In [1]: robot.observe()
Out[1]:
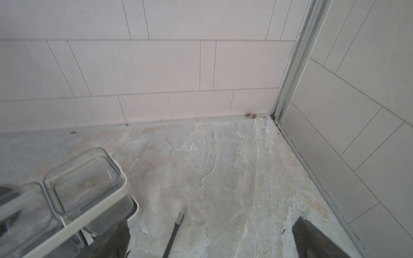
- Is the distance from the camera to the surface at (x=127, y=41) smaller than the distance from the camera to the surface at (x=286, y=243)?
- No
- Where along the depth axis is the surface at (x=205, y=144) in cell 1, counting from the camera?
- 435 millimetres
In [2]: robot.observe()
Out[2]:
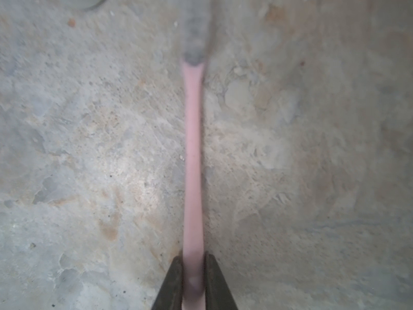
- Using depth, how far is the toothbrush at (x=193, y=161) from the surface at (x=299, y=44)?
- 66 millimetres
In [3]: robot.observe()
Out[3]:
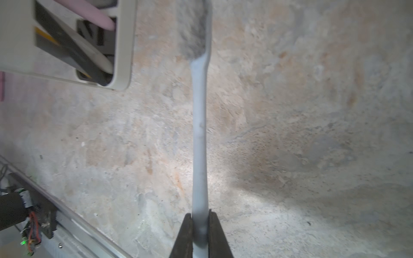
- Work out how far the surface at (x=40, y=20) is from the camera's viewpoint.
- 107 millimetres
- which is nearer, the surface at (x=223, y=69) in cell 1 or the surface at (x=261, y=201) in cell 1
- The surface at (x=261, y=201) in cell 1
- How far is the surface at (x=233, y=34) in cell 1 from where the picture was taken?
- 391 millimetres
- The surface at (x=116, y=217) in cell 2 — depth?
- 91 millimetres
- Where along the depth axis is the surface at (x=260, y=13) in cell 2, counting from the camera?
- 78 millimetres
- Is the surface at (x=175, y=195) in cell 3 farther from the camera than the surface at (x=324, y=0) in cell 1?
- No
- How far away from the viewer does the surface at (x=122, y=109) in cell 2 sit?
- 83 millimetres
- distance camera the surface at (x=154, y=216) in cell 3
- 189 millimetres
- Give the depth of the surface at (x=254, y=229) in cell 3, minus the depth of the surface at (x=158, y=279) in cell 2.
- 41 millimetres
